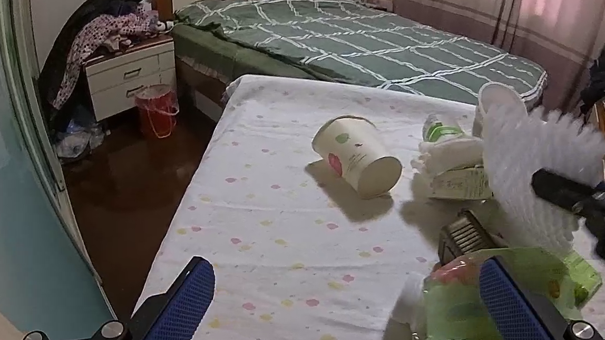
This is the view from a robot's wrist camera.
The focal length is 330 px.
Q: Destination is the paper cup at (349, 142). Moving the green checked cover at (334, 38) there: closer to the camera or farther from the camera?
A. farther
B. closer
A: B. closer
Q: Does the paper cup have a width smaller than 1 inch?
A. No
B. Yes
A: A. No
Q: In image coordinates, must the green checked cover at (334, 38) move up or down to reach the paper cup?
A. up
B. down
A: B. down
